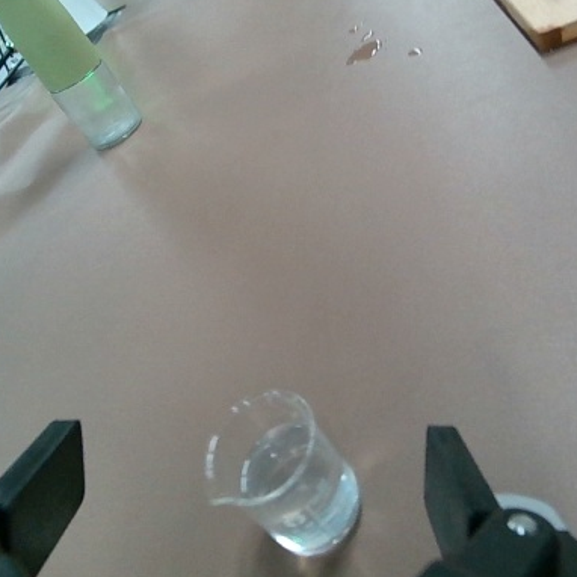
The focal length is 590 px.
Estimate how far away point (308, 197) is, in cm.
44.0
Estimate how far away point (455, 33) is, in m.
0.53
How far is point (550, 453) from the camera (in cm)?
23.6
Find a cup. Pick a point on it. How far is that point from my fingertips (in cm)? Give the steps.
Where the fingertips would meet: at (259, 437), depth ≈ 16.4 cm
Cup: at (272, 464), depth ≈ 26.2 cm
Ahead = object depth - fingertip depth = 26.2 - 16.4 = 9.8 cm
Right of the fingertips ≈ -0.1 cm
Down from the fingertips ≈ 4.8 cm
Total distance = √(ahead² + right² + down²) = √(9.8² + (-0.1)² + 4.8²) = 10.9 cm
